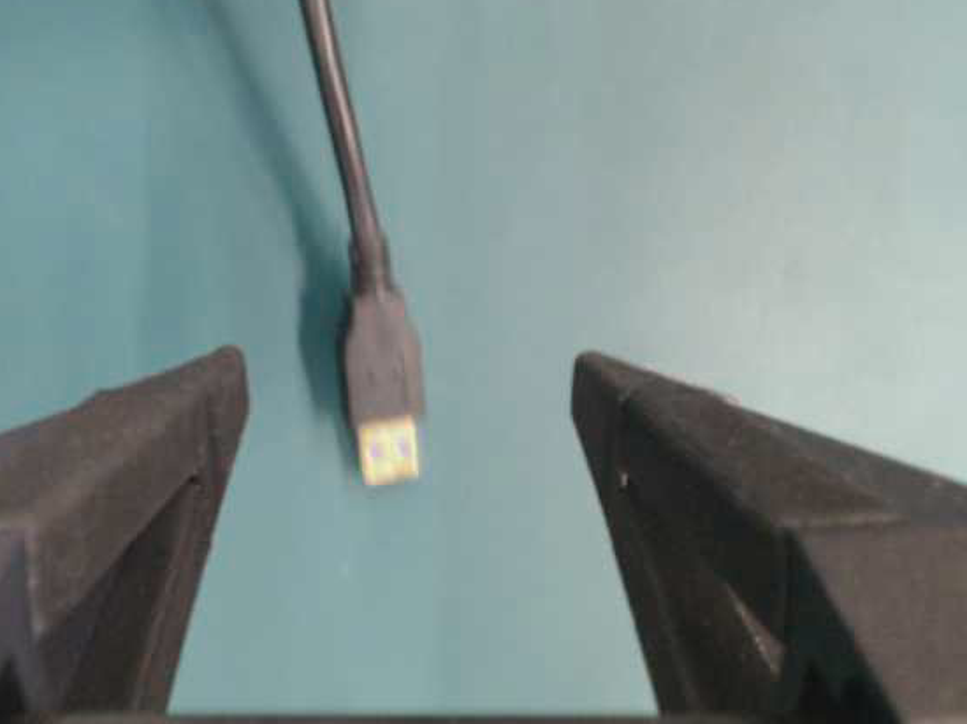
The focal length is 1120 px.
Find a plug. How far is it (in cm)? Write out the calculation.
Location: (382, 343)
Opposite edges: (375, 283), (392, 481)
Size in the image = √((392 - 375)² + (481 - 283)²) = 199 px
Physical size ≈ 4.3 cm
Depth = focal length × physical size / size in the image = 1120 × 4.3 / 199 = 24.2 cm
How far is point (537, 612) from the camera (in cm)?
25.3
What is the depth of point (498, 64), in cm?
23.6
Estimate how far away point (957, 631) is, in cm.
7.4
